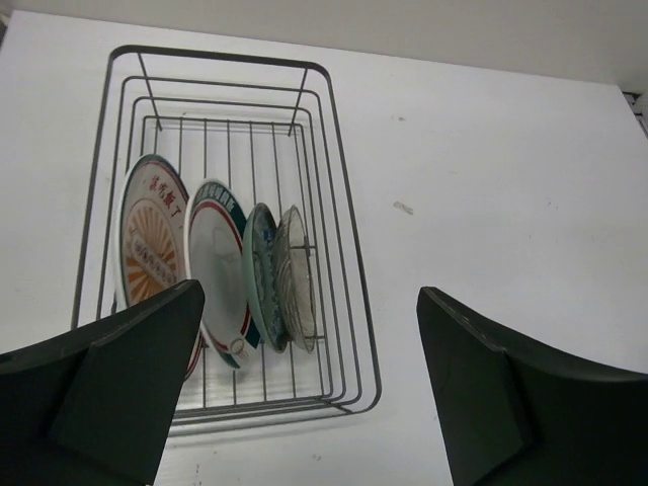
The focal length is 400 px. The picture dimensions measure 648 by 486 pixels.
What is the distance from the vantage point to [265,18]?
2.006 ft

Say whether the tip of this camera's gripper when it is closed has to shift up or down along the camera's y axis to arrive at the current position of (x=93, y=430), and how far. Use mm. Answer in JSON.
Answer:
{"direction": "down", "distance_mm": 22}

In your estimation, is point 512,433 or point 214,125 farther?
point 214,125

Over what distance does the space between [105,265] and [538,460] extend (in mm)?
466

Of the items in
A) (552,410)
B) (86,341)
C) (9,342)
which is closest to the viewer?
(552,410)

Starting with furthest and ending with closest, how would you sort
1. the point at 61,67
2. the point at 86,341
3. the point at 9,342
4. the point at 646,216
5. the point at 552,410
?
the point at 646,216 → the point at 61,67 → the point at 9,342 → the point at 86,341 → the point at 552,410

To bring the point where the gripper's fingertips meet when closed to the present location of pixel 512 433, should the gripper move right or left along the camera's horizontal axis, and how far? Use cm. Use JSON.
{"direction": "right", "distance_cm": 4.1}

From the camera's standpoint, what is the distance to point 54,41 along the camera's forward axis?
0.554 m

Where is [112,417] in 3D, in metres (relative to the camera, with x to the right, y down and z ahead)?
(-0.048, 0.039, 0.090)

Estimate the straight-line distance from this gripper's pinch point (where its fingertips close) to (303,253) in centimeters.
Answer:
35.6

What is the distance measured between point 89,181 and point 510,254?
0.573m

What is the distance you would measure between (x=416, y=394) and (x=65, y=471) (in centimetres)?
43.5

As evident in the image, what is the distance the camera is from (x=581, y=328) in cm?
55.0

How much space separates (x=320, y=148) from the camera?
581 mm

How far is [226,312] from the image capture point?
0.383 m

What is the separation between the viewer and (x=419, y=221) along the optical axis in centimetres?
56.5

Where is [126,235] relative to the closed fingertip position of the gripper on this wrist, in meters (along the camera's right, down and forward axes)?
(-0.145, -0.025, 0.153)

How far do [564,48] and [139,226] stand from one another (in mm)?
791

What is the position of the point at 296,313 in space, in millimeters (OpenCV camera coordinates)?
(-28, 67, 398)

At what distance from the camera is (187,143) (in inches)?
20.93

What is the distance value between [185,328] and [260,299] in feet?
0.671

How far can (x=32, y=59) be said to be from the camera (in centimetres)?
53.4

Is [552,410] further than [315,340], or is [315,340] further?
[315,340]

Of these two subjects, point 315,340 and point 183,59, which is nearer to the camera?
point 315,340

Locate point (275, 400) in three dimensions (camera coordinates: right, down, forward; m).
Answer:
(-0.052, 0.165, 0.425)

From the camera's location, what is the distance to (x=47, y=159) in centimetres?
47.9

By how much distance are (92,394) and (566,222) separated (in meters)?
0.702
